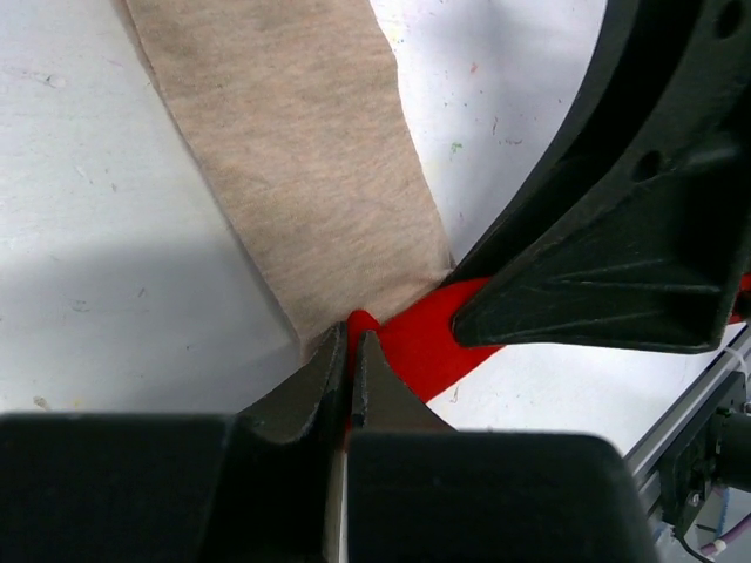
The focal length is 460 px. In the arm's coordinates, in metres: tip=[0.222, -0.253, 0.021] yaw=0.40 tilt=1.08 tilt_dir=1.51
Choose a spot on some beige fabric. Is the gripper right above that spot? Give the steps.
Beige fabric: pixel (279, 94)
Going straight down, the gripper lands at: (330, 335)
Error right in the picture ≈ -0.024 m
Error up in the picture ≈ 0.077 m
Picture right, in the arm's axes = (cos(yaw), sin(yaw)) = (cos(0.40), sin(0.40)) = (0.921, 0.389)
Picture up, in the arm's axes = (-sin(yaw), cos(yaw)) = (-0.389, 0.921)
Move = error right * picture right + error up * picture up = -0.024 * (0.921, 0.389) + 0.077 * (-0.389, 0.921) = (-0.052, 0.062) m
Goal = tip + move = (0.222, -0.253) + (-0.052, 0.062) = (0.170, -0.191) m
Distance to move = sqrt((-0.052)^2 + 0.062^2) = 0.081 m
Lined up (within 0.02 m)? 0.081 >= 0.02, so no
